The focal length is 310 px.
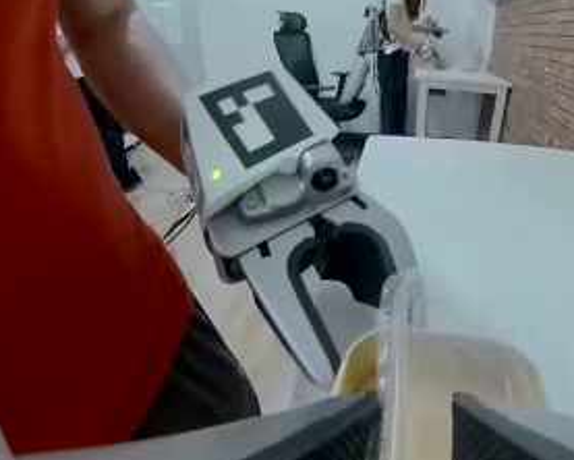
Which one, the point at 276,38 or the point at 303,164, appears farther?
the point at 276,38

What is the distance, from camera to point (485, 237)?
32.9 cm

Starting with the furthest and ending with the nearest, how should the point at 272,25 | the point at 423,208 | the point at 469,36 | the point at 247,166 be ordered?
1. the point at 272,25
2. the point at 469,36
3. the point at 423,208
4. the point at 247,166

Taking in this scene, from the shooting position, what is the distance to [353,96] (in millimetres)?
2504

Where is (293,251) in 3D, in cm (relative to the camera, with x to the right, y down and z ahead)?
(0.4, 1.3, 19.8)

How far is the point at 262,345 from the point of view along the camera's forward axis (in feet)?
3.955

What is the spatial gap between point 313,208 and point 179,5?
3.789 metres

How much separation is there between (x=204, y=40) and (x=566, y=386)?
3.739 metres

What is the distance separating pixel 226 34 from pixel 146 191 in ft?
5.447

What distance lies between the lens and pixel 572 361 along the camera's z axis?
17.5cm

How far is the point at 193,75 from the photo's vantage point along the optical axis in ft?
10.989

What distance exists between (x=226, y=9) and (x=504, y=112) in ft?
8.878

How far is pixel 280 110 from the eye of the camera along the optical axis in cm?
19.9

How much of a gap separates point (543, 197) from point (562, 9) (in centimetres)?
127.1

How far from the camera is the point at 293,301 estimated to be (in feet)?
0.600

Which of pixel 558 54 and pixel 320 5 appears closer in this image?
pixel 558 54

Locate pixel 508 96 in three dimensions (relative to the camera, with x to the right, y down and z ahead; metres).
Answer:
(1.327, -0.898, 1.561)

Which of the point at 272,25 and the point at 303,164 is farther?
the point at 272,25

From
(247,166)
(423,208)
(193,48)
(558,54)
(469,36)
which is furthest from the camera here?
(193,48)

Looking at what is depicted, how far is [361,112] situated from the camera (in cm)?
260.2

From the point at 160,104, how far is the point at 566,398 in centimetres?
40.8

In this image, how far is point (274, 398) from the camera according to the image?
101.2 centimetres

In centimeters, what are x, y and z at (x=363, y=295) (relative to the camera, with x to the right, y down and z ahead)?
(6.0, 5.4, 25.0)
